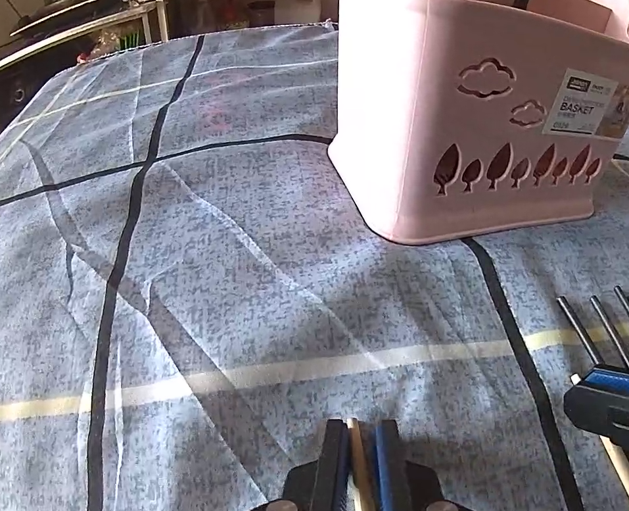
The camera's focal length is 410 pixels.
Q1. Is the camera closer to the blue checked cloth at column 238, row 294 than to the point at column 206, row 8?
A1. yes

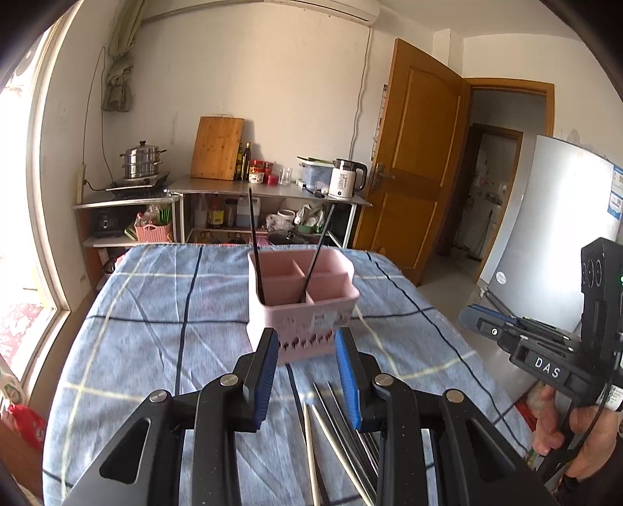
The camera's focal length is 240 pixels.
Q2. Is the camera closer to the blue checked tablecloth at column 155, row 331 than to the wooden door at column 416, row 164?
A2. yes

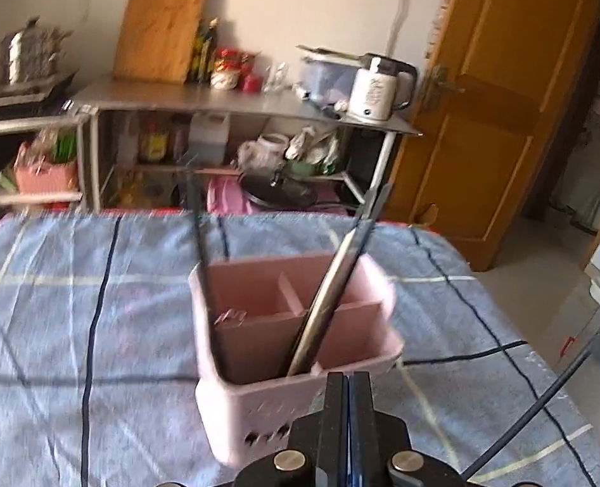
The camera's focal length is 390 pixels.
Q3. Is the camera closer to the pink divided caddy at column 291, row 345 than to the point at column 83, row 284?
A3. yes

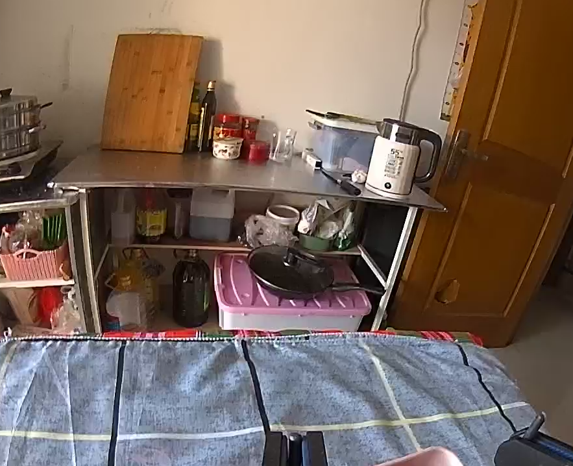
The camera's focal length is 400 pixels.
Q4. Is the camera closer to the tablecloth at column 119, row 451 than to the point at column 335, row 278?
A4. yes

